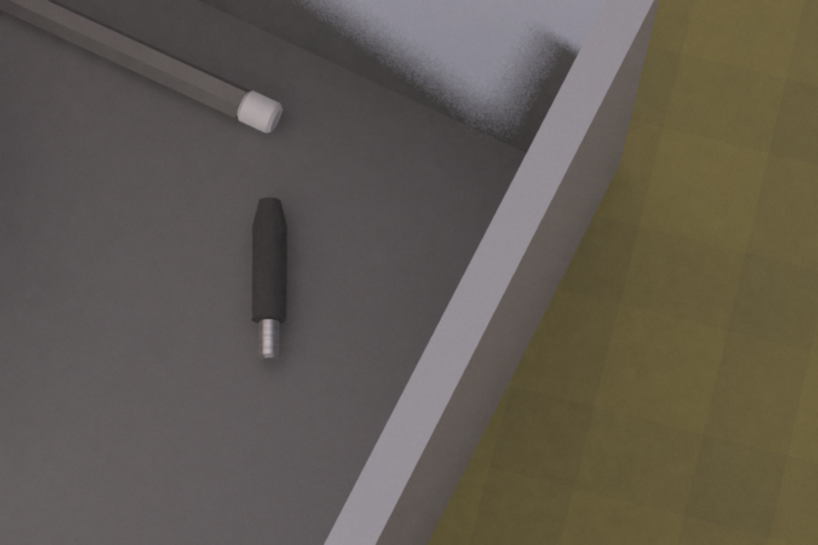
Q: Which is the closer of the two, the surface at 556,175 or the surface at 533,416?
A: The surface at 556,175.
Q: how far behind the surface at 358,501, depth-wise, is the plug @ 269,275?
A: Looks like 12.9 cm.
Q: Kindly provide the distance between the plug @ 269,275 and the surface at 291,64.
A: ~6.5 cm
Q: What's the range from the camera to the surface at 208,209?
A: 70.3 cm, roughly.
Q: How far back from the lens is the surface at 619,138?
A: 67.3 cm or so.
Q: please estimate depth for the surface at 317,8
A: The depth is 68.6 cm.
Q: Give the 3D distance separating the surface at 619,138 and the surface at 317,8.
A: About 8.7 cm apart.
